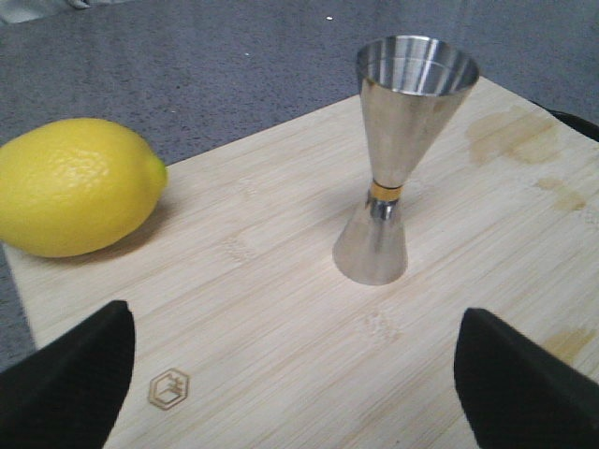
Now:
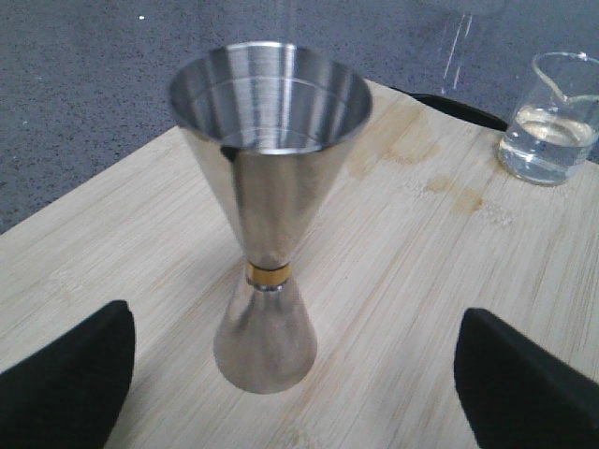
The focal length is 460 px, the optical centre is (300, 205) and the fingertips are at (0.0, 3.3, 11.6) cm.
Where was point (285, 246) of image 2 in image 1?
[401, 167]
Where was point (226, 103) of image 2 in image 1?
[387, 72]
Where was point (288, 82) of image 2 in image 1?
[428, 63]
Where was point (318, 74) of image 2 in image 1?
[448, 59]
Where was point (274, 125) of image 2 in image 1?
[410, 89]
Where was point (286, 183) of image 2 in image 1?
[407, 116]
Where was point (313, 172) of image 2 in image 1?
[428, 110]
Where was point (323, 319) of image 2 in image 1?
[416, 252]
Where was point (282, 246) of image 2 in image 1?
[398, 167]
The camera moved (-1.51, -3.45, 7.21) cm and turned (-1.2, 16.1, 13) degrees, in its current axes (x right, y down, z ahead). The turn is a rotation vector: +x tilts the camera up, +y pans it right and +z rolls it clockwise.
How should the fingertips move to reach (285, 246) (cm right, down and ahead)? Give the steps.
In image 1: (401, 167)
Lens distortion: small
Corrected for the turn = (401, 167) rotated by (1.2, -16.1, -13) degrees = (259, 151)
Shift in y = 151 - 246 = -95 px
Pixels from centre = 151 - 205 = -54 px
Depth = (focal length * move down - pixels from centre * move ahead) / shift = (460 * (-3.45) - (-54) * 7.21) / (-95) = (-1587 - (-389.34)) / (-95) = -1197.66 / (-95) = 12.6 cm
Right of the camera = (x - centre x) * depth / focal length = (285 - 300) * 12.6 / 460 = -0.4 cm
Down from the camera = (y - centre y) * depth / focal length = (246 - 205) * 12.6 / 460 = 1.1 cm
Offset = (right, down, depth) - fingertips = (-0.4, 1.1, 12.6) - (0.0, 3.3, 11.6) = (-0.4, -2.2, 1.0) cm
Would closing now pinch that exact spot? no
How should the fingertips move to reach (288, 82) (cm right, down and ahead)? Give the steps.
In image 1: (428, 63)
Lens distortion: small
Corrected for the turn = (428, 63) rotated by (1.2, -16.1, -13) degrees = (262, 46)
Shift in y = 46 - 82 = -36 px
Pixels from centre = 46 - 205 = -159 px
Depth = (focal length * move down - pixels from centre * move ahead) / shift = (460 * (-3.45) - (-159) * 7.21) / (-36) = (-1587 - (-1146.39)) / (-36) = -440.61 / (-36) = 12.2 cm
Right of the camera = (x - centre x) * depth / focal length = (288 - 300) * 12.2 / 460 = -0.3 cm
Down from the camera = (y - centre y) * depth / focal length = (82 - 205) * 12.2 / 460 = -3.3 cm
Offset = (right, down, depth) - fingertips = (-0.3, -3.3, 12.2) - (0.0, 3.3, 11.6) = (-0.3, -6.6, 0.6) cm
Would closing now pinch that exact spot? no
